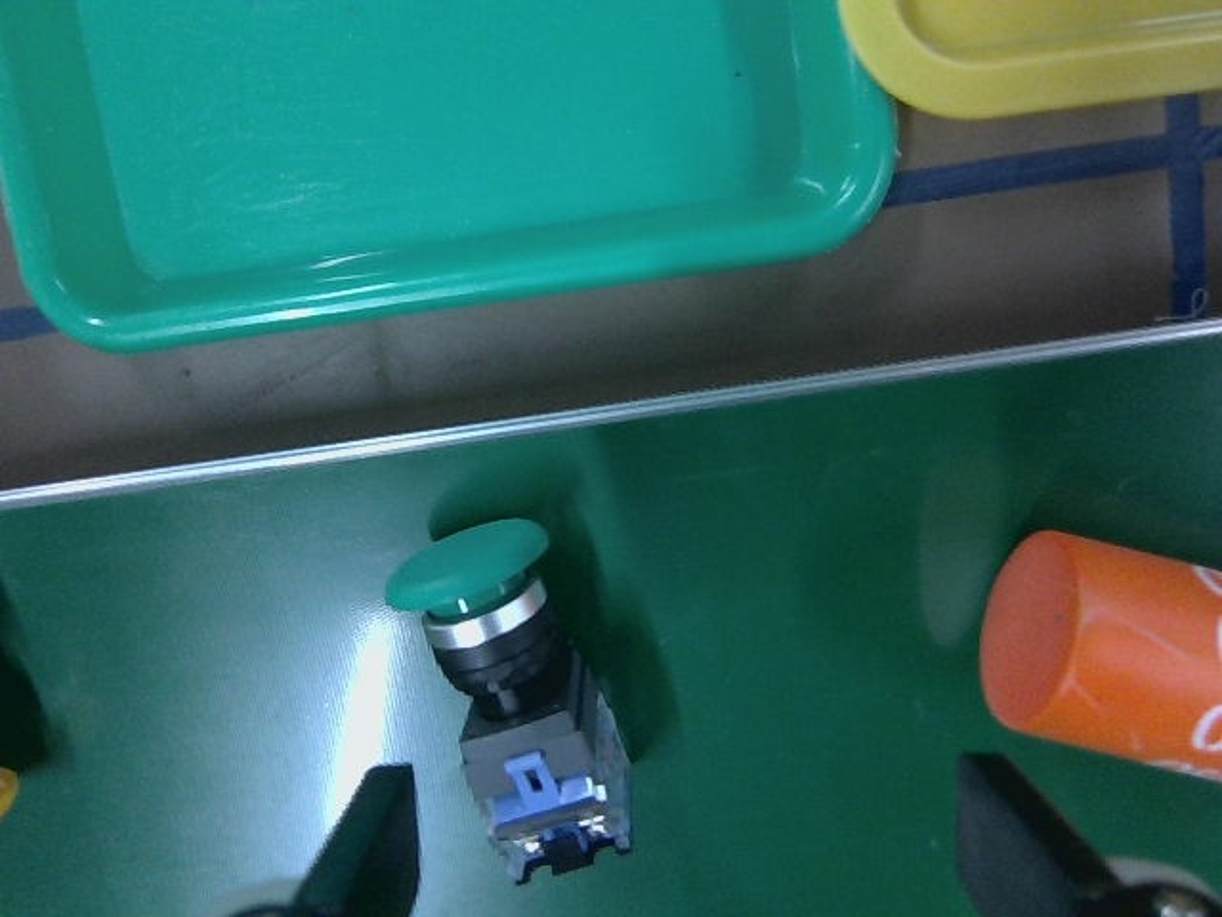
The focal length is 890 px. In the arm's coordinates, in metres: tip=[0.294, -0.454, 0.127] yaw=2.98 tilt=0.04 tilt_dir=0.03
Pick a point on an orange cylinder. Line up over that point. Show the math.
Orange cylinder: at (1100, 640)
Going straight down, the gripper lands at: (673, 659)
Error right in the picture ≈ 0.089 m
Error up in the picture ≈ 0.014 m
Picture right, in the arm's axes = (cos(yaw), sin(yaw)) = (cos(2.98), sin(2.98)) = (-0.987, 0.161)
Picture up, in the arm's axes = (-sin(yaw), cos(yaw)) = (-0.161, -0.987)
Move = error right × picture right + error up × picture up = 0.089 × (-0.987, 0.161) + 0.014 × (-0.161, -0.987) = (-0.090, 0.001) m
Target = tip + move = (0.294, -0.454) + (-0.090, 0.001) = (0.204, -0.453) m
Distance to move = √((-0.090)² + 0.001²) = 0.090 m
Lined up to begin with (within 0.02 m)? 0.090 ≥ 0.02, so no
